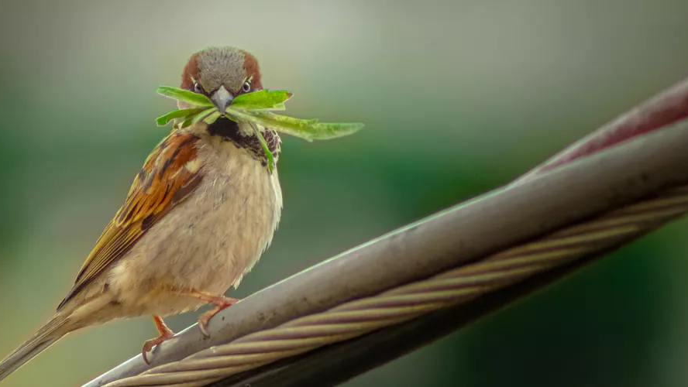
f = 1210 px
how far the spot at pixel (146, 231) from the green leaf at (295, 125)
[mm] 136mm
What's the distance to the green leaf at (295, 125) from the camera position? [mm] 404mm
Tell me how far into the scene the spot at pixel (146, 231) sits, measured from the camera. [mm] 521mm
